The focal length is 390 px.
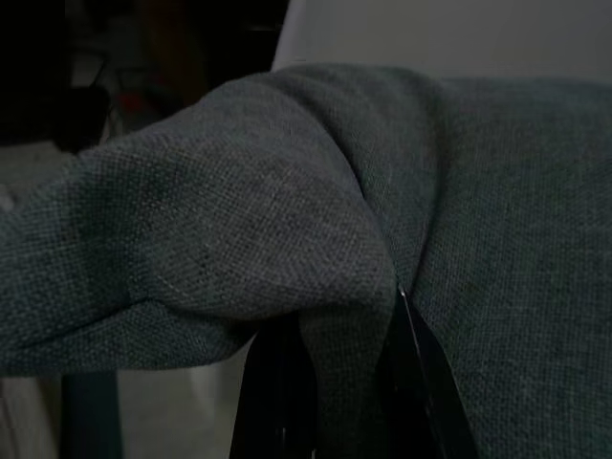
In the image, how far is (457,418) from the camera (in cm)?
6.4

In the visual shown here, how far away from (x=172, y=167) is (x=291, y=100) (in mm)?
59

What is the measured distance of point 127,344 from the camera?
71 millimetres

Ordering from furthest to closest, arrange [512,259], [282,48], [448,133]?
[282,48]
[448,133]
[512,259]

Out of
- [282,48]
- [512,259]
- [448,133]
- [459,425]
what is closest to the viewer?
[459,425]

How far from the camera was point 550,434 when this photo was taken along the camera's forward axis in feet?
0.24

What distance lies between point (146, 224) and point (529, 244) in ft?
0.29

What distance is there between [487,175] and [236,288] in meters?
0.09

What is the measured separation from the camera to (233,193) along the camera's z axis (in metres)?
0.07

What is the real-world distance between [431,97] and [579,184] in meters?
0.05

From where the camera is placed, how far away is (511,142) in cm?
12.1

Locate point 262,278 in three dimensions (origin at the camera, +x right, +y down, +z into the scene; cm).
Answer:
(-0.8, 0.8, 6.2)

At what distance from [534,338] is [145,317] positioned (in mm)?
79

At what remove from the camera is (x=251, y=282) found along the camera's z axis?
62 millimetres

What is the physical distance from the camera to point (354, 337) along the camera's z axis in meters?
0.07

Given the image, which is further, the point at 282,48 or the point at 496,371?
the point at 282,48

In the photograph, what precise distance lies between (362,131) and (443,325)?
55mm

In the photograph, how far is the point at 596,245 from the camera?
9.5 centimetres

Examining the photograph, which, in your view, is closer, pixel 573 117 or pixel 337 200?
pixel 337 200

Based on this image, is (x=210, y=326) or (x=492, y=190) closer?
(x=210, y=326)

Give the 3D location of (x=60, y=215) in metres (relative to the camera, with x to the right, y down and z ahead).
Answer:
(-0.040, -0.002, 0.062)

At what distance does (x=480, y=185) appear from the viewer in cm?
11.3

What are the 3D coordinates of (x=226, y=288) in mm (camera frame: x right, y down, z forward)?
(-14, 10, 63)
